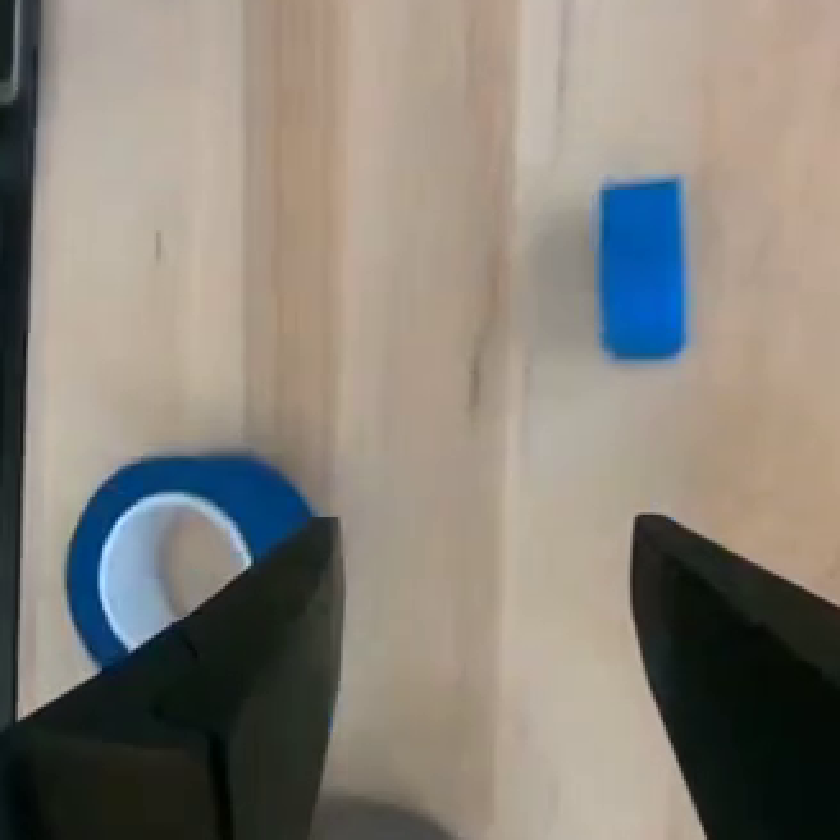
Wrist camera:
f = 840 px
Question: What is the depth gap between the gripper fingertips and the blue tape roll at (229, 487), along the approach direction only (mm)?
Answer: 95

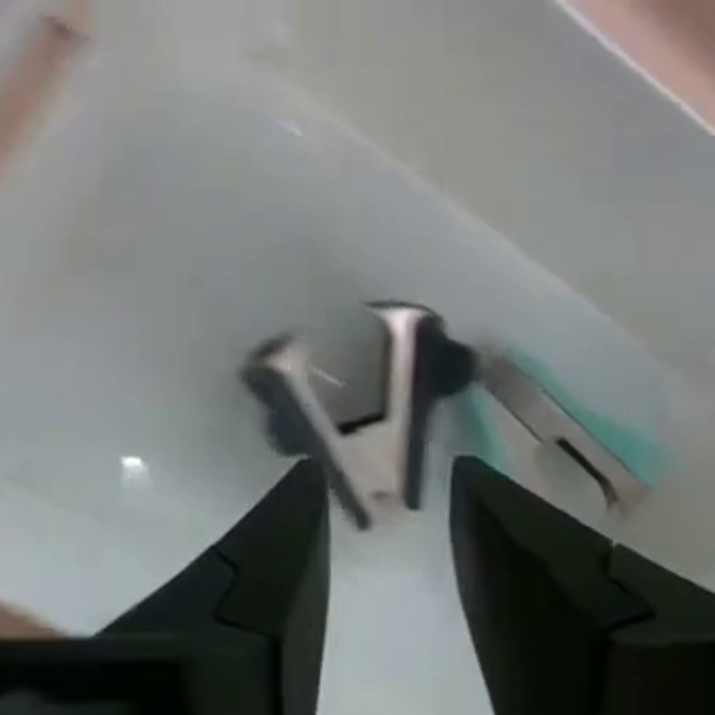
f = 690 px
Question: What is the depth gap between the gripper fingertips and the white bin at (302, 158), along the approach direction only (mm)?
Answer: 99

